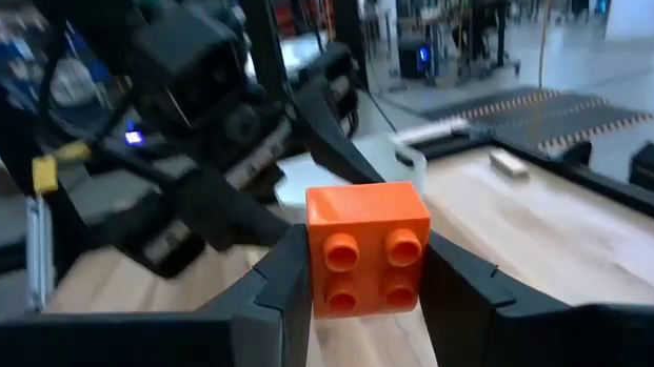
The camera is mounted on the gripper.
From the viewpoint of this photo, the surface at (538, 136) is 104.7 in away.
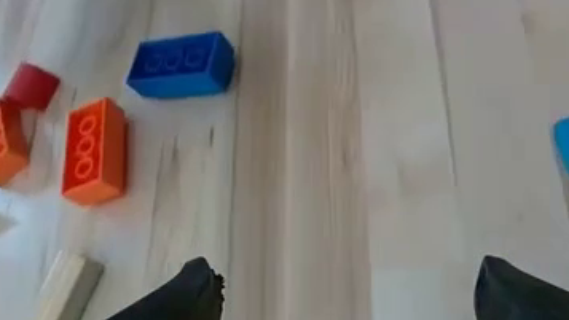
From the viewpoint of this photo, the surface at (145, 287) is 11.3 in away.
